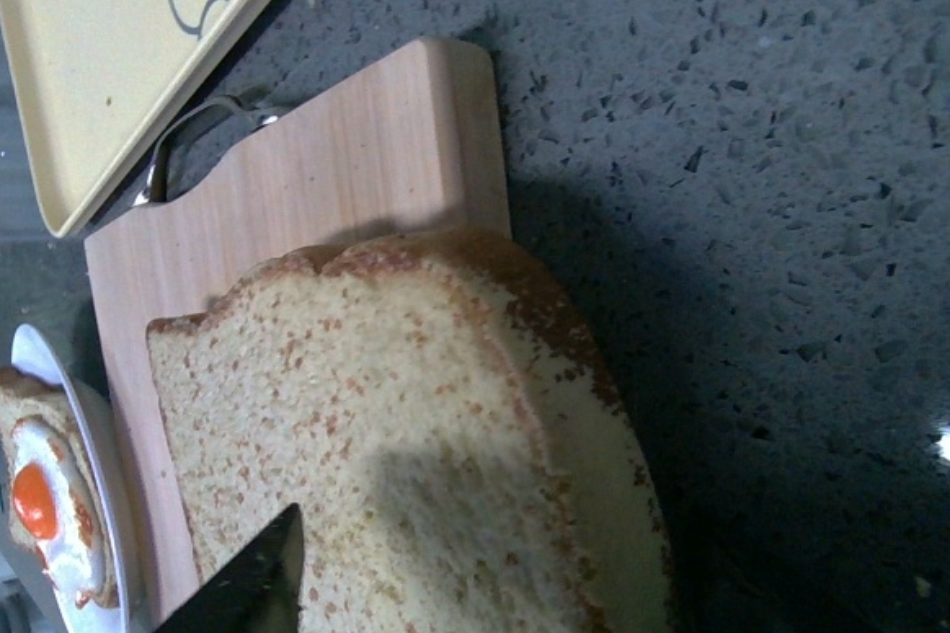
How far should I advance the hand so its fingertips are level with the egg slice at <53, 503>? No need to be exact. Estimated 0.18m.
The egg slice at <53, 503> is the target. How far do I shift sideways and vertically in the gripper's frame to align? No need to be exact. The gripper should go 0.20m to the left and 0.15m down.
